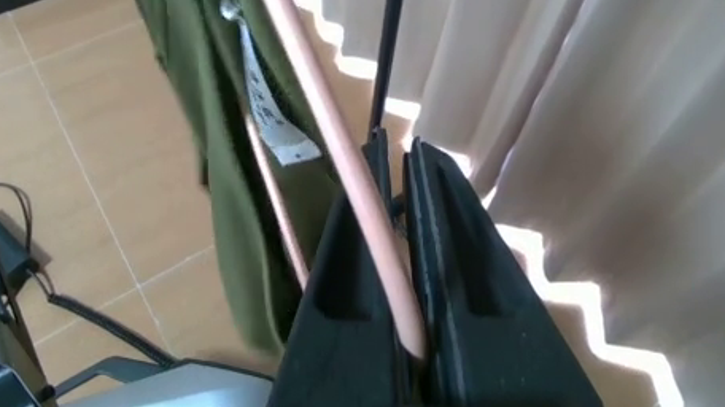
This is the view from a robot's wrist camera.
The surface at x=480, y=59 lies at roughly 0.917 metres from the camera.
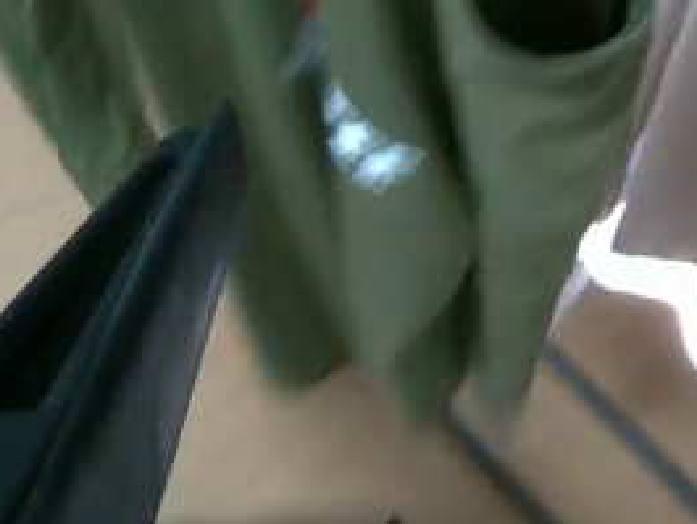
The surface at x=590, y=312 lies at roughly 1.157 metres from the camera.
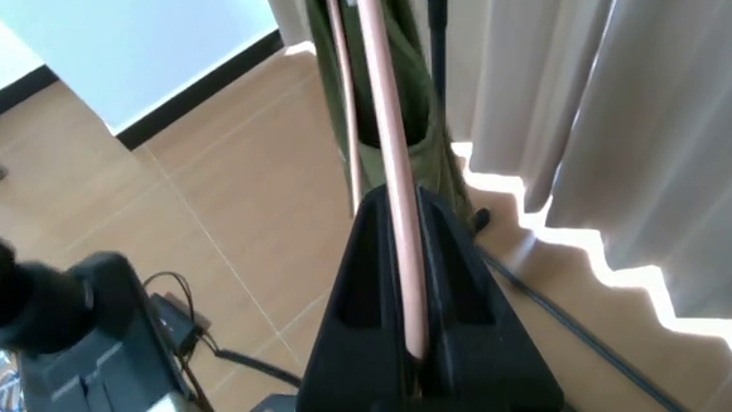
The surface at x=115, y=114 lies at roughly 1.691 metres from the camera.
